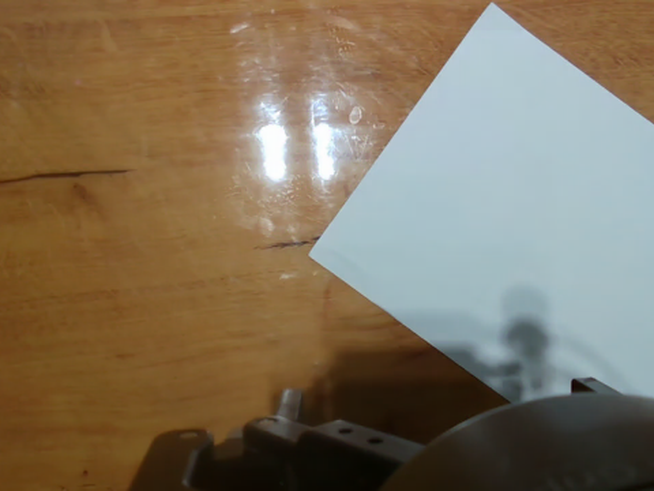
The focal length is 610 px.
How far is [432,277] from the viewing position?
428mm

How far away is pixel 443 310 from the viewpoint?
1.404 ft

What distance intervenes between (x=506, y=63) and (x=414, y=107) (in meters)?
0.068

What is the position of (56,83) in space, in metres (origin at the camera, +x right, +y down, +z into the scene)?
(-0.186, -0.111, 0.427)

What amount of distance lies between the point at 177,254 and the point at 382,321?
0.492 feet

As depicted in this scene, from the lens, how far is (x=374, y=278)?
16.85 inches

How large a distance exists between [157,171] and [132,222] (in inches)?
1.57

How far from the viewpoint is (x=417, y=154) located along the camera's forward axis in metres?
0.425

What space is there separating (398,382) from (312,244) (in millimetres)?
113

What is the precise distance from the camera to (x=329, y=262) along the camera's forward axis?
42.8 cm

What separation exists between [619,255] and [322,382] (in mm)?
223

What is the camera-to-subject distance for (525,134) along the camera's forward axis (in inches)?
16.70

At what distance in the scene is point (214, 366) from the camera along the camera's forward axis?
0.430 metres

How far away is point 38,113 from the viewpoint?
0.427 m

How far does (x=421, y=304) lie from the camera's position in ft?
1.404

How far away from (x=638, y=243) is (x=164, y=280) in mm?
328

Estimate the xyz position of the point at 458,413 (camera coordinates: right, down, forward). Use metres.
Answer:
(0.092, 0.117, 0.430)

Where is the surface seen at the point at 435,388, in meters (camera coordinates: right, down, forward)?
(0.076, 0.099, 0.429)
